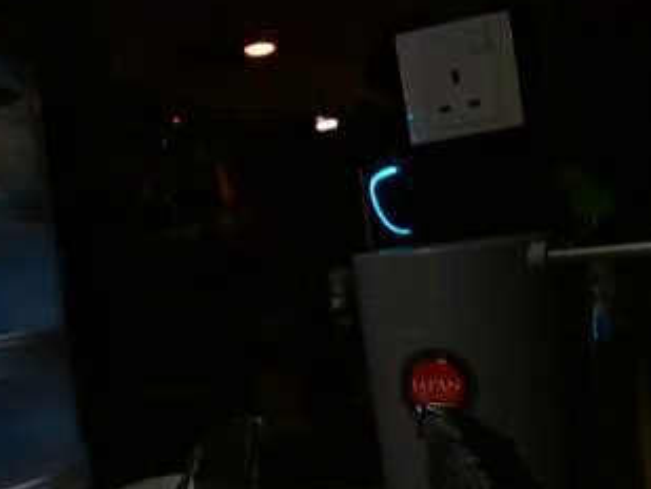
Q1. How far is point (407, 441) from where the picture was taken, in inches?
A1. around 20.0 inches

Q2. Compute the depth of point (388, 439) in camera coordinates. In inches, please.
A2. around 20.6 inches

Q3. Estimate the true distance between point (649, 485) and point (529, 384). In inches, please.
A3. around 4.5 inches

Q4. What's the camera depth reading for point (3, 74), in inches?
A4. around 22.6 inches

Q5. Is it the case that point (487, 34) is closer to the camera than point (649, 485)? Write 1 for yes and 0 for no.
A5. 0

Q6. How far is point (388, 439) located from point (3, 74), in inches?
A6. around 13.9 inches

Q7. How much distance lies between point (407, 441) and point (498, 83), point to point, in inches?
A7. around 10.9 inches

